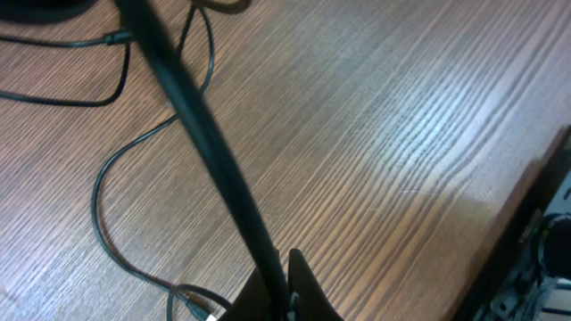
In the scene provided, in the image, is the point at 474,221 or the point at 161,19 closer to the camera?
the point at 161,19

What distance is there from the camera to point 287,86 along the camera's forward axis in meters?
0.251

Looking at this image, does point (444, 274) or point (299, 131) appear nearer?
point (299, 131)

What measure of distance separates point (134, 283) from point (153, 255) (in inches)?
1.00

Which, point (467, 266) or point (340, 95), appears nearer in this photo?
point (340, 95)

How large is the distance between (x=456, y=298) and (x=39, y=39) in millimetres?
446

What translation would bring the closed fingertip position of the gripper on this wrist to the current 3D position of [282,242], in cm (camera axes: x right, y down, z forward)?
(-0.2, 3.8, 16.1)

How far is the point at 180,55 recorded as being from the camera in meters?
0.226

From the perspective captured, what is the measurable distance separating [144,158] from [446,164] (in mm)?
290

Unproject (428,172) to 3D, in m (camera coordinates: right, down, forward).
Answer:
(0.147, 0.011, 0.297)

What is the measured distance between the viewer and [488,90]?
0.314 m

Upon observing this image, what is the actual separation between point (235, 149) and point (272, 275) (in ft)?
0.582

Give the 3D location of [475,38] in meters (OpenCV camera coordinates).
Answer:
(0.203, -0.131, 0.305)

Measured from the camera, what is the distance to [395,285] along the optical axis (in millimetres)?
293

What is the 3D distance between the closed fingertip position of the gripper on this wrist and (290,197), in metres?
0.162

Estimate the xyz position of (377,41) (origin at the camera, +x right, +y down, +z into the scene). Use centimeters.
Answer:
(8.7, -11.4, 27.3)

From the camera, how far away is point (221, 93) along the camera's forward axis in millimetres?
236

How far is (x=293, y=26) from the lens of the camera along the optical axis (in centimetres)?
25.0

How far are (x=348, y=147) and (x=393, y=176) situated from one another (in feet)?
0.189

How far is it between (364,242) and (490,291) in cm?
15.6

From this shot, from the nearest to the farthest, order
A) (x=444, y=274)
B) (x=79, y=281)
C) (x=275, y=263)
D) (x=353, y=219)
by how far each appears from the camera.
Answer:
(x=275, y=263) → (x=79, y=281) → (x=353, y=219) → (x=444, y=274)

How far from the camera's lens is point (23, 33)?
0.649 ft

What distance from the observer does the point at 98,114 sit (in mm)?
213

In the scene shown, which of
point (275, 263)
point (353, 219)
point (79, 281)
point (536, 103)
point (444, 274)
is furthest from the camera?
point (536, 103)

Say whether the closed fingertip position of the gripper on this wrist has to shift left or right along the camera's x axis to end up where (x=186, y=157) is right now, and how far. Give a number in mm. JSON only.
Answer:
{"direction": "left", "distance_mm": 78}

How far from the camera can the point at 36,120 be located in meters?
0.202

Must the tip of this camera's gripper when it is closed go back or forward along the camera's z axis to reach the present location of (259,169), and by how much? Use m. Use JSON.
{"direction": "forward", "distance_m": 0.152}
